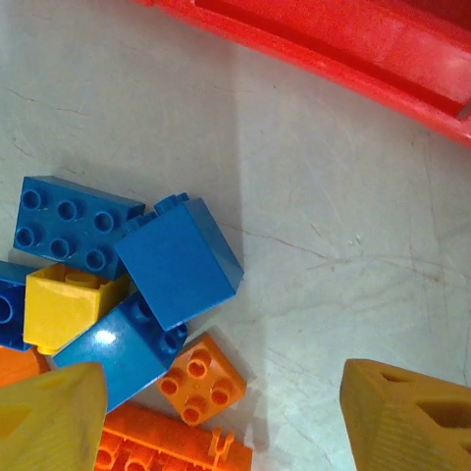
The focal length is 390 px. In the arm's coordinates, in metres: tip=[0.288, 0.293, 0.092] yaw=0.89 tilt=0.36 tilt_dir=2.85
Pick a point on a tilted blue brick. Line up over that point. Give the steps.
Tilted blue brick: at (178, 257)
Going straight down, the gripper lands at: (246, 294)
Offset right in the picture ≈ -0.023 m
Offset up in the picture ≈ 0.022 m
Picture right, in the arm's axes = (cos(yaw), sin(yaw)) = (cos(0.89), sin(0.89)) = (0.629, 0.777)
Picture up, in the arm's axes = (-sin(yaw), cos(yaw)) = (-0.777, 0.629)
Move = offset right × picture right + offset up × picture up = -0.023 × (0.629, 0.777) + 0.022 × (-0.777, 0.629) = (-0.032, -0.004) m
Target = tip + move = (0.288, 0.293) + (-0.032, -0.004) = (0.256, 0.289) m
Distance to move = √((-0.032)² + (-0.004)²) = 0.032 m
Lined up before moving (within 0.02 m)? 0.032 ≥ 0.02, so no
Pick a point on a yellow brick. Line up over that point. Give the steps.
Yellow brick: at (68, 303)
Going straight down, the gripper lands at: (246, 294)
Offset right in the picture ≈ -0.069 m
Offset up in the picture ≈ 0.002 m
Picture right, in the arm's axes = (cos(yaw), sin(yaw)) = (cos(0.89), sin(0.89)) = (0.629, 0.777)
Picture up, in the arm's axes = (-sin(yaw), cos(yaw)) = (-0.777, 0.629)
Move = offset right × picture right + offset up × picture up = -0.069 × (0.629, 0.777) + 0.002 × (-0.777, 0.629) = (-0.045, -0.052) m
Target = tip + move = (0.288, 0.293) + (-0.045, -0.052) = (0.243, 0.241) m
Distance to move = √((-0.045)² + (-0.052)²) = 0.069 m
Lined up before moving (within 0.02 m)? 0.069 ≥ 0.02, so no
